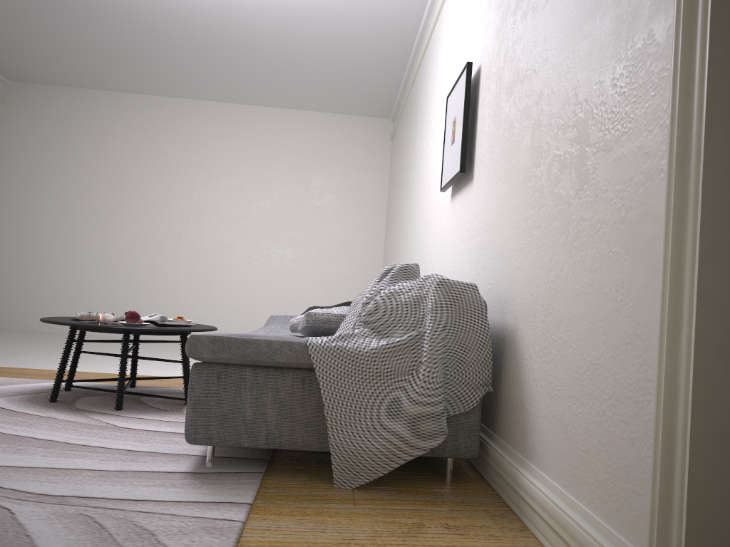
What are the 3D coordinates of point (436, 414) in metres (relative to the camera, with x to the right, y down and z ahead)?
(0.16, 0.49, 2.18)

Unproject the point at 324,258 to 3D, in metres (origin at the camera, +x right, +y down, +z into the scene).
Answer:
(-0.88, -0.22, 8.51)

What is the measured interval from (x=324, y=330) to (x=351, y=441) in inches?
36.6

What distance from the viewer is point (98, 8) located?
5.87m

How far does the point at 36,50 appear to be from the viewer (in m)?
7.04

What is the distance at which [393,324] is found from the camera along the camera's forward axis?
236 cm

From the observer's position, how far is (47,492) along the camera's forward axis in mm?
1899

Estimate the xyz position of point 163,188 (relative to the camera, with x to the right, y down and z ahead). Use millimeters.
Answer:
(-2998, -1136, 8351)

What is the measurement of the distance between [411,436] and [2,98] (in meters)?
8.29

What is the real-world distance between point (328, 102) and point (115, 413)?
583cm

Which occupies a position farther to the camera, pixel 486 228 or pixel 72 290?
pixel 72 290

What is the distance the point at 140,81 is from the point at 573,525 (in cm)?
785

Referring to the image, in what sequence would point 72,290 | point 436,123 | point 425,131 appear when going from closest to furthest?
1. point 436,123
2. point 425,131
3. point 72,290

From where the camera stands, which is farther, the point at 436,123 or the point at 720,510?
the point at 436,123

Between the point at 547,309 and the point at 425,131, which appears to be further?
the point at 425,131

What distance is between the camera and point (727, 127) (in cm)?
118

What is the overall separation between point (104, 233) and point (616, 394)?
806 cm

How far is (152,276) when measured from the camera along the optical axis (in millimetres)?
8286

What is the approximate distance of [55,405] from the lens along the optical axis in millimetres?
3237

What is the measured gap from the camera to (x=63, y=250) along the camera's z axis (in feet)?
26.9

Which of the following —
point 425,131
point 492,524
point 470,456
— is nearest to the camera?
point 492,524

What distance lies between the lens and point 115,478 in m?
2.09

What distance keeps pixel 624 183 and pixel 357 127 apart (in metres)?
7.42
